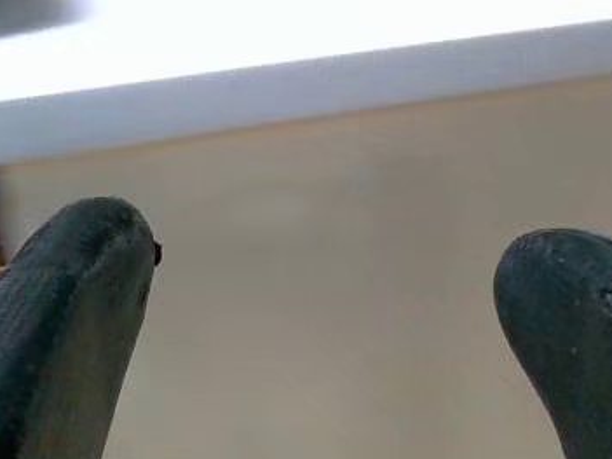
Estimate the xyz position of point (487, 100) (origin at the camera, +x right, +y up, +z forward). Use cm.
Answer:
(10.0, 7.2, 39.9)

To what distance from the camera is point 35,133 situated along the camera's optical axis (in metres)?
0.33

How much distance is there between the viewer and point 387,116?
387 mm

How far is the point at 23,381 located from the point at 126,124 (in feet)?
0.97

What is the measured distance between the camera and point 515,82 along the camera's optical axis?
386mm

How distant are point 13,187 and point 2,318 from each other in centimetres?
31.0

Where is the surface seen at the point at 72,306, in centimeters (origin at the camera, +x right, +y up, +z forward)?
(-2.4, -0.8, 7.2)

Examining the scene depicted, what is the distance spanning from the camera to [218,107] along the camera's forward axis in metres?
0.35

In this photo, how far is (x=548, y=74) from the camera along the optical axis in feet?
1.28

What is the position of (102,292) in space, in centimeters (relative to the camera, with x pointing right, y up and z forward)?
(-2.3, -0.7, 7.9)

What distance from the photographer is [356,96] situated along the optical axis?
0.36 meters

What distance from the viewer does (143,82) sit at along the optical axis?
1.095ft

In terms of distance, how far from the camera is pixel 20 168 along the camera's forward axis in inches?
13.71

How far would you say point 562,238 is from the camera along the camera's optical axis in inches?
3.68

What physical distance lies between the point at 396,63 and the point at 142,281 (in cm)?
28.8
